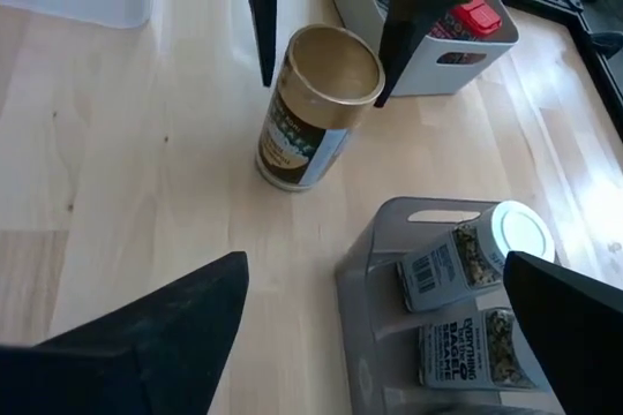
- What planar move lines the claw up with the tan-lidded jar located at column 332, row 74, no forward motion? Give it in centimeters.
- It needs 2 centimetres to the left and 5 centimetres up.
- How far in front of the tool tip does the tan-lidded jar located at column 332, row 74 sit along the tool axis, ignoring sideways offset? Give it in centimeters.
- That'd be 13 centimetres.
